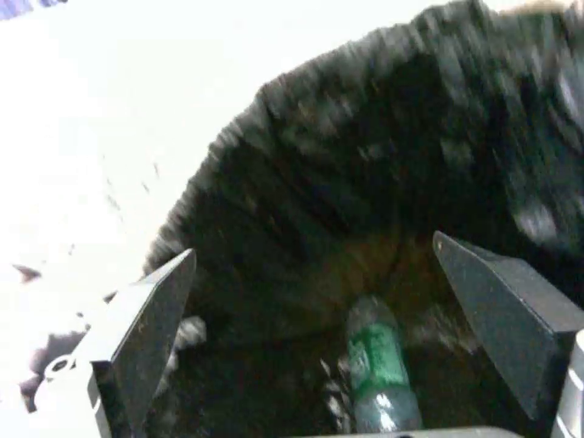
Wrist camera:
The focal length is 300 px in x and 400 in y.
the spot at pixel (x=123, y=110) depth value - 391 millimetres.
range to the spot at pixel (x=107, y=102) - 385 millimetres.
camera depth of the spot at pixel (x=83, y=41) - 375 millimetres.
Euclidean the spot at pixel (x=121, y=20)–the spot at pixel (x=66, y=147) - 141 millimetres.
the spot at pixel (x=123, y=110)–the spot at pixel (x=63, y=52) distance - 81 millimetres.
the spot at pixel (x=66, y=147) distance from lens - 370 millimetres.
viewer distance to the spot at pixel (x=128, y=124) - 394 millimetres.
